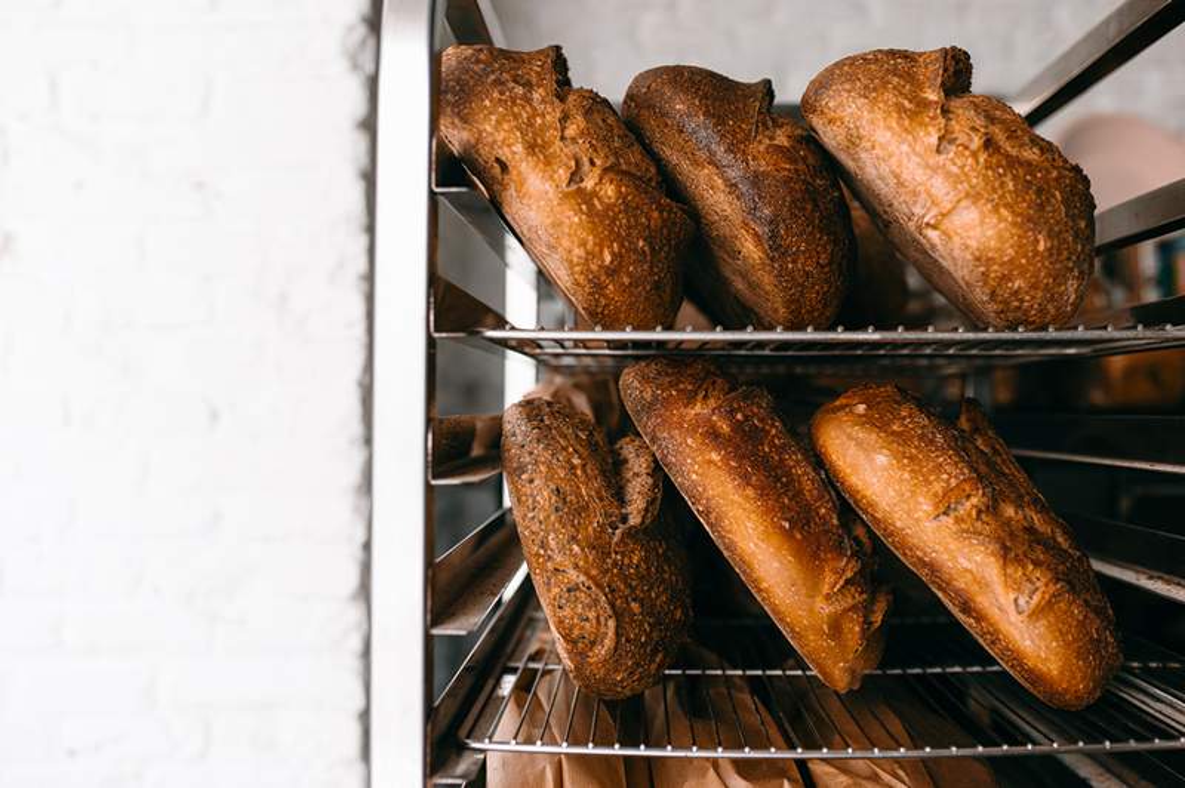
If I'm looking through this camera, how far away is the crusty bread loaf at pixel (763,510)? Answer in a sentence.
Answer: It's about 58.5 centimeters away.
